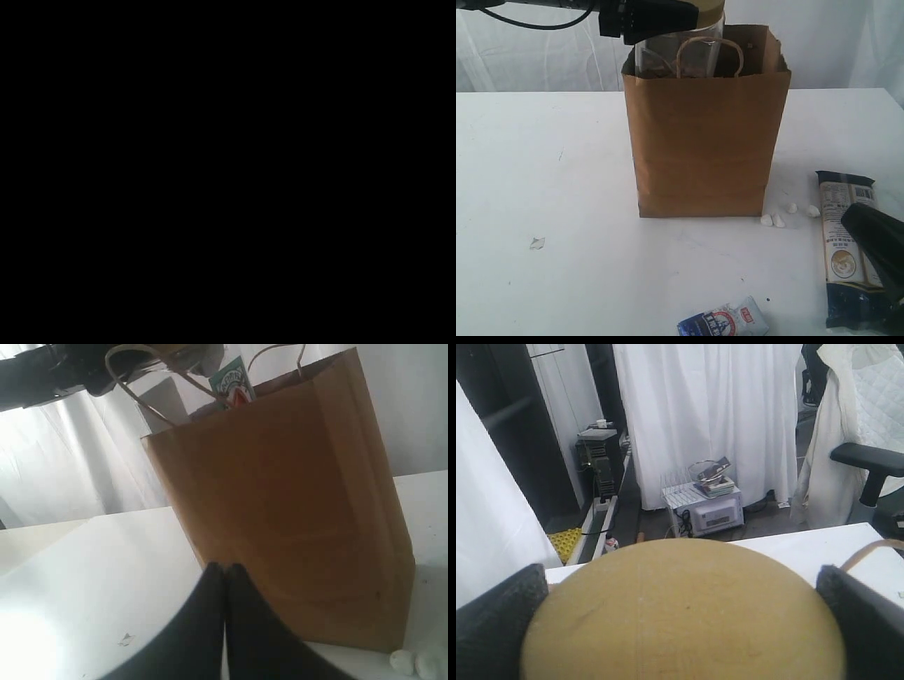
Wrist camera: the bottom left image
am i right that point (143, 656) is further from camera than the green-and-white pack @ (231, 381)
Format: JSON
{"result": false}
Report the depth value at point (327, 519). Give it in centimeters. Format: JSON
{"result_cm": 29.5}
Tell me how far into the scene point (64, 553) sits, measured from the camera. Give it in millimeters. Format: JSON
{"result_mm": 1075}
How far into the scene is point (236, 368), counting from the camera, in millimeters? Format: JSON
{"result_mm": 305}
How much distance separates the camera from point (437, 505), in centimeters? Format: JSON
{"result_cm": 53.5}
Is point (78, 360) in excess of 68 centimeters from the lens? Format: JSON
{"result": false}
